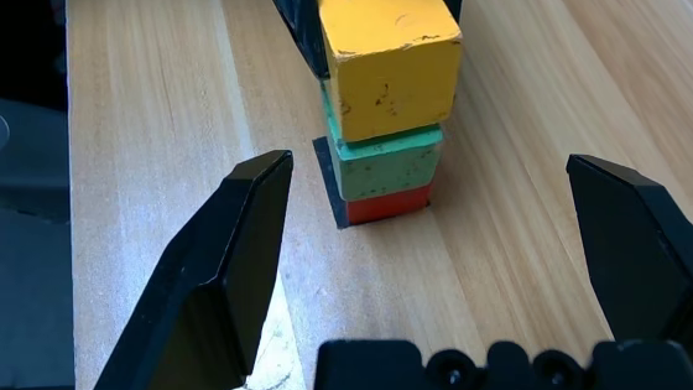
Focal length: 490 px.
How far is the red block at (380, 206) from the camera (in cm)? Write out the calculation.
Physical size ≈ 4.0 cm
Endpoints: (347, 215), (430, 194)
Size in the image = sqrt((430 - 347)^2 + (215 - 194)^2) = 86 px
Depth = focal length * physical size / size in the image = 490 * 4.0 / 86 = 22.8 cm
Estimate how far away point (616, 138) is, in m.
0.269
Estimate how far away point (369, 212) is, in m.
0.230
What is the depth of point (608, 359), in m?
0.061
